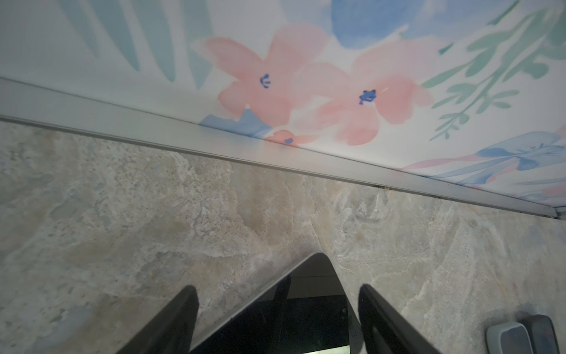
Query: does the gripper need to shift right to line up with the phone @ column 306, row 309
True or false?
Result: True
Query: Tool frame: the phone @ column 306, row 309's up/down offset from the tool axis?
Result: Roughly 3.7 centimetres down.
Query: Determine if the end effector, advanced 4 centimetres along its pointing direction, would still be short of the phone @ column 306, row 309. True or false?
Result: False
